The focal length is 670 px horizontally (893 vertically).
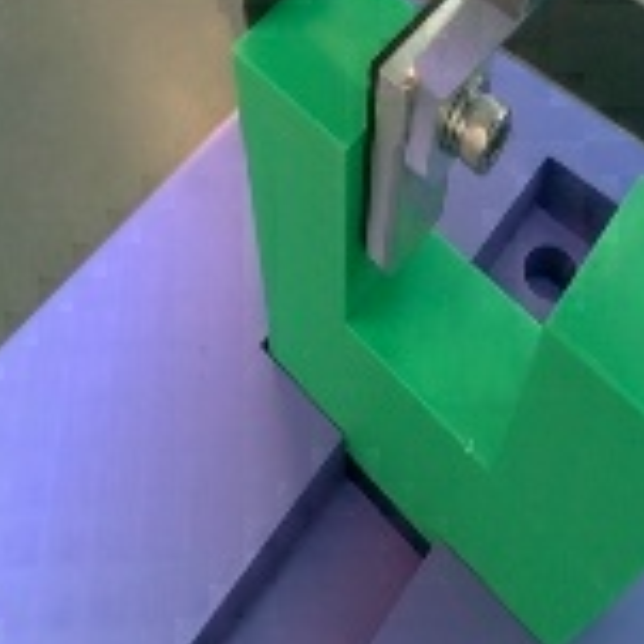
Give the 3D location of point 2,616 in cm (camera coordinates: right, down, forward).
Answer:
(-8.6, 5.9, 17.5)

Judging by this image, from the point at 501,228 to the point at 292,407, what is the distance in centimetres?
8.8

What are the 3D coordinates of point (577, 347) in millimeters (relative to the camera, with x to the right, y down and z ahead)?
(40, 3, 104)

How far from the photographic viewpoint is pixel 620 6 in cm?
33.1

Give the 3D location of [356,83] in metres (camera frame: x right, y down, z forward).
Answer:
(0.006, -0.034, 0.126)

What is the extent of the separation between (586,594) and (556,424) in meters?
0.038

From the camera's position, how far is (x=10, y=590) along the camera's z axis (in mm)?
178

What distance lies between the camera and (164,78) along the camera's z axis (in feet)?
1.108

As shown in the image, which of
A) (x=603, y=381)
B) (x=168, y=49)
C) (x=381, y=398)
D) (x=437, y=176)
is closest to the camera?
(x=603, y=381)

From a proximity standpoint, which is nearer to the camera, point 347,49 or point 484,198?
point 347,49

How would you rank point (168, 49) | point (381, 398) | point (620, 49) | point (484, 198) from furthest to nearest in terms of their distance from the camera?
point (168, 49) > point (620, 49) > point (484, 198) > point (381, 398)

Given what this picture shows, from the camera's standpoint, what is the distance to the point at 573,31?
332mm

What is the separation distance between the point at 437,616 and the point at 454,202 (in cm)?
10.4

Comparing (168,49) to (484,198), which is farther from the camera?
(168,49)

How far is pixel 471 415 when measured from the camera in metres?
0.150

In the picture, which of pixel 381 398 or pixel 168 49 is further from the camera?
pixel 168 49

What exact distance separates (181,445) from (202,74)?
19.0 centimetres

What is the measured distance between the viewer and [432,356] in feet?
0.513

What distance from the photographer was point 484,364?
0.509 feet

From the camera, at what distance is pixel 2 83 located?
13.45 inches

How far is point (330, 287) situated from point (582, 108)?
5.45 inches

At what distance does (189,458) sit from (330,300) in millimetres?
63

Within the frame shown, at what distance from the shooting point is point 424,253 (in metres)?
0.168
